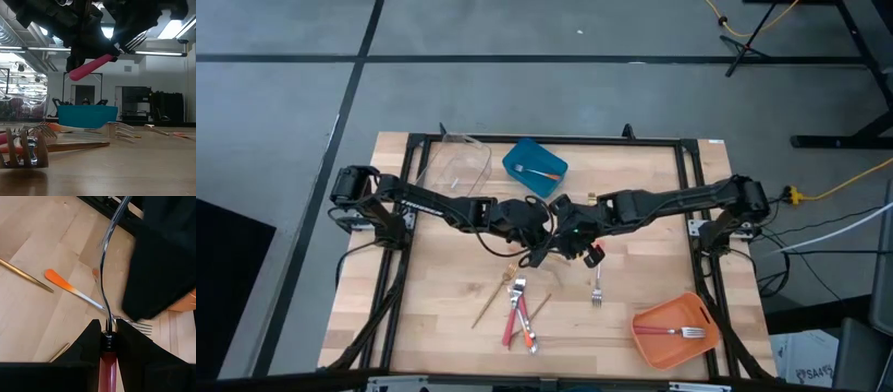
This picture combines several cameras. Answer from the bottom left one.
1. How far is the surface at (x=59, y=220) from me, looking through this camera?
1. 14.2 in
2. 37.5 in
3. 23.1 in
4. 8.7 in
1. 14.2 in
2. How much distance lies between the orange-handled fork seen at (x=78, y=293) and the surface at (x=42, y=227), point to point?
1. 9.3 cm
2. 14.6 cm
2. 14.6 cm
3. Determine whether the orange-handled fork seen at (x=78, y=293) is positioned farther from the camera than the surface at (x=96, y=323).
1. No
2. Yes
2. Yes
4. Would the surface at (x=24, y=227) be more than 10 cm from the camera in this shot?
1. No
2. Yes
2. Yes
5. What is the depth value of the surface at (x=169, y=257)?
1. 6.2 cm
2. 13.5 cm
1. 6.2 cm
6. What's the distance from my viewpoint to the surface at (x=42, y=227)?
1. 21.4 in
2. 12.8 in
2. 12.8 in
